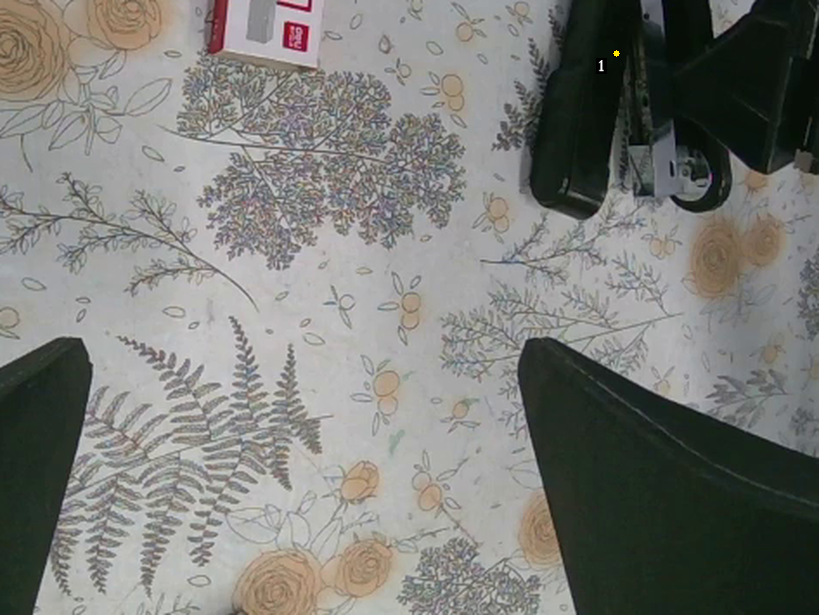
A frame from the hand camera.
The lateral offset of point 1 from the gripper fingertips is 14 centimeters to the right.
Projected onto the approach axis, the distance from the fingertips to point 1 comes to 20 centimeters.
